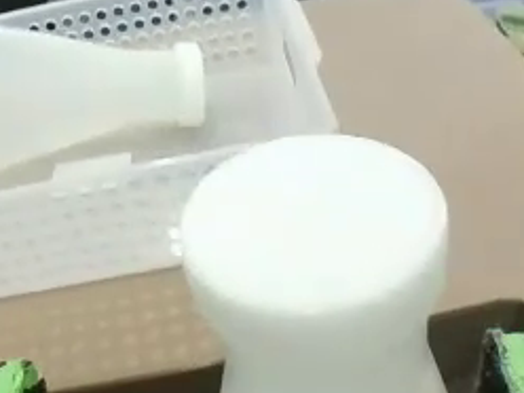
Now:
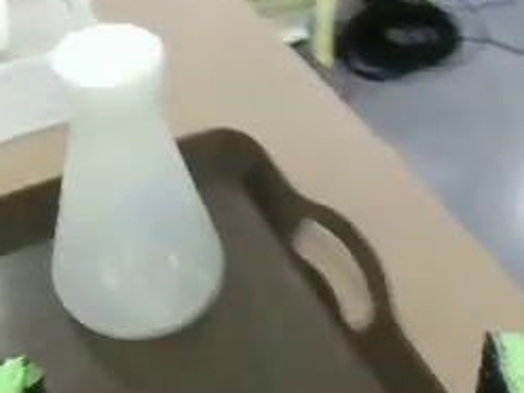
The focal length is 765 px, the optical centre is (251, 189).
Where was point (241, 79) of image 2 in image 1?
out of view
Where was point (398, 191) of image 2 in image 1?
out of view
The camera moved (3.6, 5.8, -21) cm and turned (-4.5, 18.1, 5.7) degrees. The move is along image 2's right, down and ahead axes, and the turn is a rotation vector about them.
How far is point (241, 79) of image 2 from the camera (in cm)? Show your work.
Match in image 1: out of view, so can't triangulate
Depth by eye ≈ 63.7 cm
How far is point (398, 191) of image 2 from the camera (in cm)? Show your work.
Match in image 1: out of view, so can't triangulate
Depth by eye ≈ 54.2 cm
